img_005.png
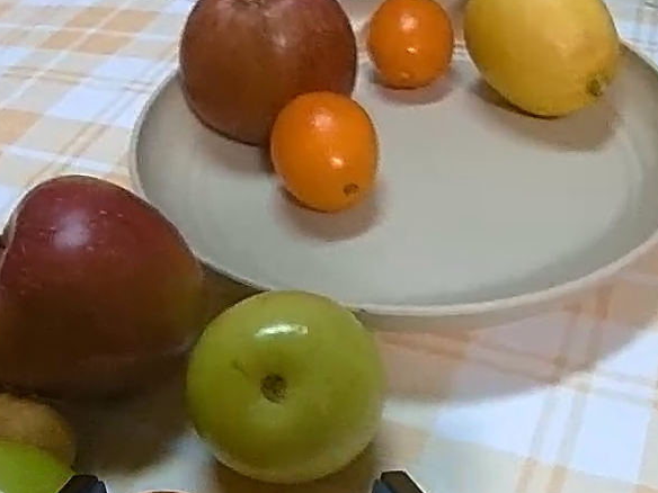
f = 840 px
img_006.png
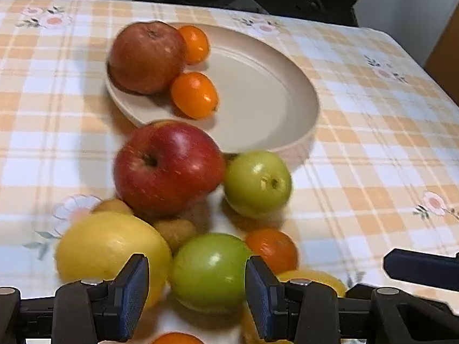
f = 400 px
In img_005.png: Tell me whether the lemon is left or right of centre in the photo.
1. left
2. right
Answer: 2. right
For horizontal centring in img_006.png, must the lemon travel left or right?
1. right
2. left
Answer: 1. right
